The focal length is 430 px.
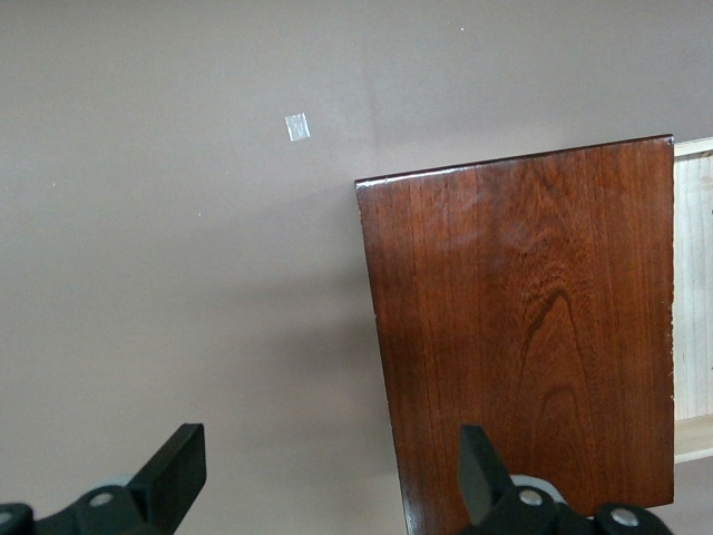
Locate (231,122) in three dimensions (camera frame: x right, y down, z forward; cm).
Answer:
(-15.7, -18.3, 52.5)

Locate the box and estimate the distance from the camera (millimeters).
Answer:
(524, 323), 365 millimeters

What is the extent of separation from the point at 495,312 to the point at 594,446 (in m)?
0.16

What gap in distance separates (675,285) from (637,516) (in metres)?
0.46

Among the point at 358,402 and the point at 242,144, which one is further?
the point at 358,402

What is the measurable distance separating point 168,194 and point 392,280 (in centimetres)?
34.2

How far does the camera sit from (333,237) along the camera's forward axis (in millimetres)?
556

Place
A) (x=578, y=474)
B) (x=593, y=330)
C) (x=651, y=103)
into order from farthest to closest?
(x=651, y=103) > (x=578, y=474) > (x=593, y=330)

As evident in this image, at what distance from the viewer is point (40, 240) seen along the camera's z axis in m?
0.55

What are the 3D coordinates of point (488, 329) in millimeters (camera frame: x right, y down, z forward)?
(109, 48, 365)

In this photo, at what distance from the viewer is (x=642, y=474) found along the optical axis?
39.9 cm

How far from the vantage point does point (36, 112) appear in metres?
0.52

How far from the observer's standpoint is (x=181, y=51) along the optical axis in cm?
50.8

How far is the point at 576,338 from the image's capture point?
36.9cm

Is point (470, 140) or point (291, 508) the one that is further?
point (291, 508)

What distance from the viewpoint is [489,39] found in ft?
1.68

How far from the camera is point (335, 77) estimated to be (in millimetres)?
518

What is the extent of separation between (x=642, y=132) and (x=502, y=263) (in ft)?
1.13
